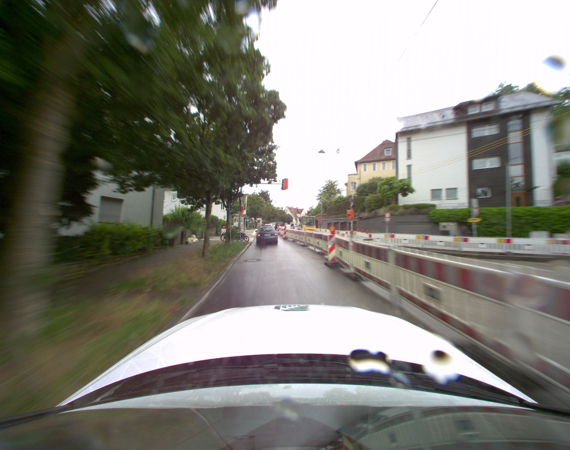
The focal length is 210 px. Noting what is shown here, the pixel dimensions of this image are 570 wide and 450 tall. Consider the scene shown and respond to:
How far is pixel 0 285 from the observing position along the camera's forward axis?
486 centimetres

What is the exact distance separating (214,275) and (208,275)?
0.65 feet

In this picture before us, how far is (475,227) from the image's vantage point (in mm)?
15460

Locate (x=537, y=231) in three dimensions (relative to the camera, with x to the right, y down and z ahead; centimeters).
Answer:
(1647, 50, 1411)

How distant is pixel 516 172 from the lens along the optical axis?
18.5 m

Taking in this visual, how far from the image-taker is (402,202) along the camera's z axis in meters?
20.5

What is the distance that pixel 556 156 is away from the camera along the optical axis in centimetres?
1923

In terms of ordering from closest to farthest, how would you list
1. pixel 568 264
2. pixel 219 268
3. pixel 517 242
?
pixel 219 268 < pixel 568 264 < pixel 517 242

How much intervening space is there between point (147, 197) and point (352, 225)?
20319 millimetres

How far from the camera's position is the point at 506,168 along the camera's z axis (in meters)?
17.2

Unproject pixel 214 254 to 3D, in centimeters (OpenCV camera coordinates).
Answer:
(-312, 126, 892)

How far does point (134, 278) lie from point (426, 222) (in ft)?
62.4

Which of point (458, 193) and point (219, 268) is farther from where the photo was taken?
point (458, 193)

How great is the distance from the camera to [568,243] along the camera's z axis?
1191cm

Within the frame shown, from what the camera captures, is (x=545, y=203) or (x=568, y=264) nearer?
(x=568, y=264)

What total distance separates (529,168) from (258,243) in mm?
21873

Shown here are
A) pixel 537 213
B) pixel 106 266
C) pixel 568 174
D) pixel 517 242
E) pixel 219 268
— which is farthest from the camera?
pixel 568 174

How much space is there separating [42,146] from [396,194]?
2053cm

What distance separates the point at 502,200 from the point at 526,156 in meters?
3.66

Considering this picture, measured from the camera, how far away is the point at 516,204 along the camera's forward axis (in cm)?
1694

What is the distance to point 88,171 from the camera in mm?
6276

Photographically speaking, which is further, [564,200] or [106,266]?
[564,200]

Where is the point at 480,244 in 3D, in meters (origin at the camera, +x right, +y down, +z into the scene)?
(12.59, 1.35, 14.01)
